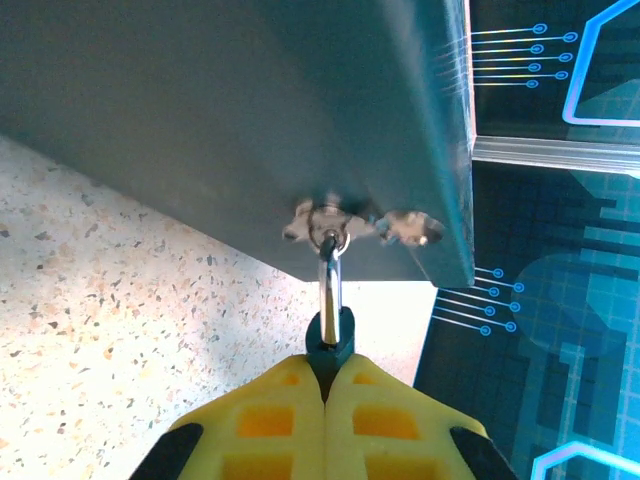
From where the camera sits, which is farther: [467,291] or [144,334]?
[467,291]

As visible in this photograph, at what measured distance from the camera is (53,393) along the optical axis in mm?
116

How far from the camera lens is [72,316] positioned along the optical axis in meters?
0.117

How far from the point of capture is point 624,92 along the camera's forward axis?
0.589 metres

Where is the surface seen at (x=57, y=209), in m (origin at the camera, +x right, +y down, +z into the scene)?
(-0.073, -0.008, 0.107)

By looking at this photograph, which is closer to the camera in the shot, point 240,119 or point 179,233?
point 240,119

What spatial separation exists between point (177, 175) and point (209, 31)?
48 millimetres

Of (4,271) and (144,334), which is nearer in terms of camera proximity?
(4,271)

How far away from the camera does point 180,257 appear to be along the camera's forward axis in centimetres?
15.1

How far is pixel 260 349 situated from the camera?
213 millimetres

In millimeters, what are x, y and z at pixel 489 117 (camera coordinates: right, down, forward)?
(323, -232, 737)

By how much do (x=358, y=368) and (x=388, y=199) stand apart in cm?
3.7

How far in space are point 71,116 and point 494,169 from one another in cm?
84.2

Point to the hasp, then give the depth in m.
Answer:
(330,222), 0.090 m

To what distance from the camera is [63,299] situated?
113 mm

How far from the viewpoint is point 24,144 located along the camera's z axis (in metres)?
0.093

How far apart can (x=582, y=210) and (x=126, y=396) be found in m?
0.801

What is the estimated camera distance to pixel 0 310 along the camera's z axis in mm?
100
